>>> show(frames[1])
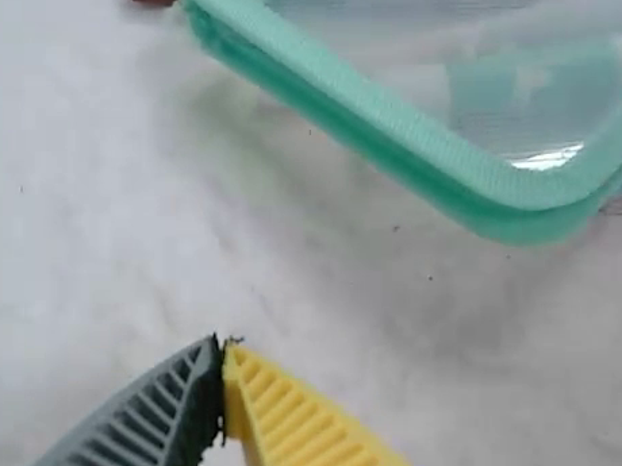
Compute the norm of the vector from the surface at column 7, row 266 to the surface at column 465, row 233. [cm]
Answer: Taking depth into account, the surface at column 7, row 266 and the surface at column 465, row 233 are 14.5 centimeters apart.
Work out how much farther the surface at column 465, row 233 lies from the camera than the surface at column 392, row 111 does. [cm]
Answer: The front-to-back separation from the surface at column 392, row 111 back to the surface at column 465, row 233 is 2.9 centimeters.
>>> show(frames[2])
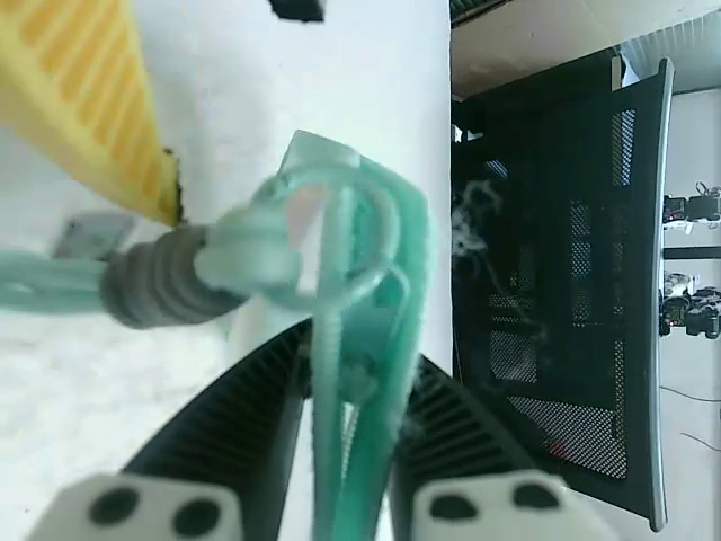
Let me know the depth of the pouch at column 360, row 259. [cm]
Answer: The distance from the camera to the pouch at column 360, row 259 comes out to 11.2 centimeters.
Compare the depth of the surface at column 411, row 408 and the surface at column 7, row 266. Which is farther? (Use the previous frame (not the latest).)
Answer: Of the surface at column 411, row 408 and the surface at column 7, row 266, the one sitting further away is the surface at column 7, row 266.
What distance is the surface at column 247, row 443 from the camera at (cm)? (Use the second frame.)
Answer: Along the camera's viewing axis, the surface at column 247, row 443 is 9.3 centimeters out.
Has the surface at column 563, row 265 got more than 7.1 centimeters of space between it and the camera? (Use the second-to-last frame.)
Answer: Yes.
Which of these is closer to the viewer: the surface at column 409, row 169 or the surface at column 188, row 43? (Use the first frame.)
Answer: From the camera's viewpoint, the closer of the surface at column 409, row 169 and the surface at column 188, row 43 is the surface at column 409, row 169.
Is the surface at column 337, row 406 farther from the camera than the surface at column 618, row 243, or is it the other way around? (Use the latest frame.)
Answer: Between the surface at column 337, row 406 and the surface at column 618, row 243, the object deeper in the scene is the surface at column 618, row 243.
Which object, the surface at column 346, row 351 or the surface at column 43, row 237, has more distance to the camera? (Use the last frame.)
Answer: Of the surface at column 346, row 351 and the surface at column 43, row 237, the one farther from the camera is the surface at column 43, row 237.
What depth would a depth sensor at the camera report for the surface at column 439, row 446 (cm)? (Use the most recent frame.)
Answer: The picture puts the surface at column 439, row 446 at a depth of 9.4 centimeters.
